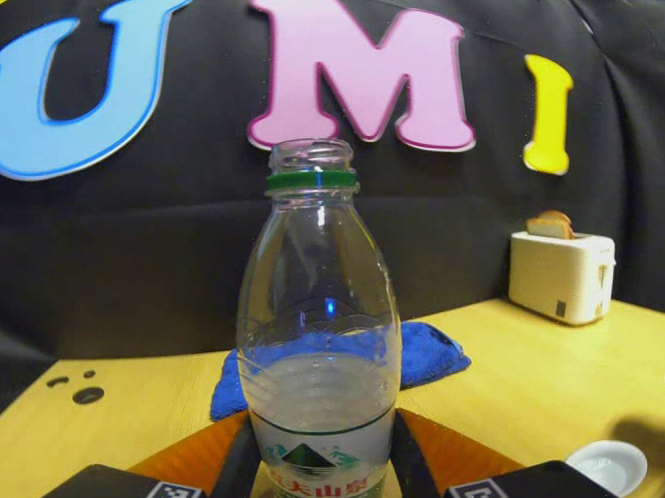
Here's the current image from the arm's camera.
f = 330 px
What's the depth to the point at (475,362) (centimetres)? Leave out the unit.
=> 35.9
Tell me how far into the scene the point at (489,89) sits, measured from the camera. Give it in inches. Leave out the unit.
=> 18.2
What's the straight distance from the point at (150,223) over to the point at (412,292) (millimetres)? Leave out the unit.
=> 409
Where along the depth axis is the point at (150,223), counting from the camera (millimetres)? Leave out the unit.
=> 364
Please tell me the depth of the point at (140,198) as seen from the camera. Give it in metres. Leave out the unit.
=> 0.347
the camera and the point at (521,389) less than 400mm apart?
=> yes
